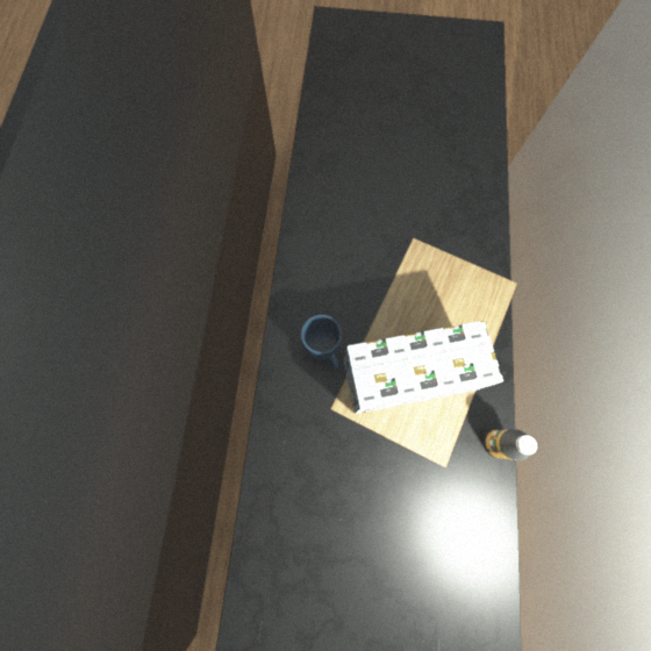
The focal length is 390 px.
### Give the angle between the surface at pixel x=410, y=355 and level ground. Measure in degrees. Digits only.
0

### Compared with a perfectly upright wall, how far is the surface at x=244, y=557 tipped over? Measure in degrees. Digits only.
90

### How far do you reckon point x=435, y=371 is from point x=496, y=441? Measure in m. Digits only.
0.19

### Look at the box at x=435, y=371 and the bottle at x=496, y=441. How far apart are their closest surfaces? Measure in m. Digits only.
0.09

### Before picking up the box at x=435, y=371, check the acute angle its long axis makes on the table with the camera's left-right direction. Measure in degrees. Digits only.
11

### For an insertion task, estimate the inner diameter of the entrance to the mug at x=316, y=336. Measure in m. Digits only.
0.07

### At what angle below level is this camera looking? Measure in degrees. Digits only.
74

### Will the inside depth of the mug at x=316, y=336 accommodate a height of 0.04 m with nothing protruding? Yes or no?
yes

